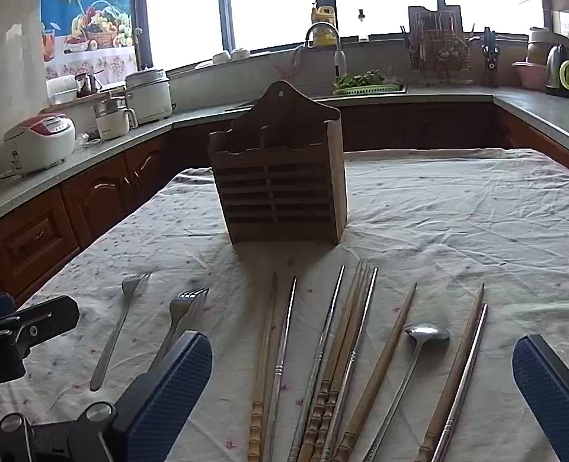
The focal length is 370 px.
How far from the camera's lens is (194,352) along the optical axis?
0.100 meters

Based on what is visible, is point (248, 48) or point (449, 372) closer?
point (449, 372)

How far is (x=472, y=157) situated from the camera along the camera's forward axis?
2.060ft

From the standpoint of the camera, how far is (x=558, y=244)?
318 mm

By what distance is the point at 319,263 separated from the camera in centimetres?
38.9

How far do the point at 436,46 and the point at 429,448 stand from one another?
69.45 inches

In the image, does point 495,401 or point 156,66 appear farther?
point 156,66

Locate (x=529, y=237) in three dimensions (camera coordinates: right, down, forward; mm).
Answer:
(274, 7, 346)

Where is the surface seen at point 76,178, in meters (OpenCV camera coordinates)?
(-0.772, -0.184, 1.172)

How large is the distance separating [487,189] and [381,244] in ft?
0.733

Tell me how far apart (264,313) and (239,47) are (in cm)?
228.1

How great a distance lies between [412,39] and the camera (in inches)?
59.60

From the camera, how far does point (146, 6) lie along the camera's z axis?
7.194ft

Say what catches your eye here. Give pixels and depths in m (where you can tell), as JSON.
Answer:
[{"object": "forks", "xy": [179, 315], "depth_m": 0.333}, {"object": "kettle", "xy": [556, 64]}, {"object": "metal spoon", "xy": [394, 410], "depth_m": 0.205}]

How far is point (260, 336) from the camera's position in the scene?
11.80 inches

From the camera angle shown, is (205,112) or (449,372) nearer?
(449,372)

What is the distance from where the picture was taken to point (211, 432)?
0.713 ft

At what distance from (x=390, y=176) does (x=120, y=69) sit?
7.540ft
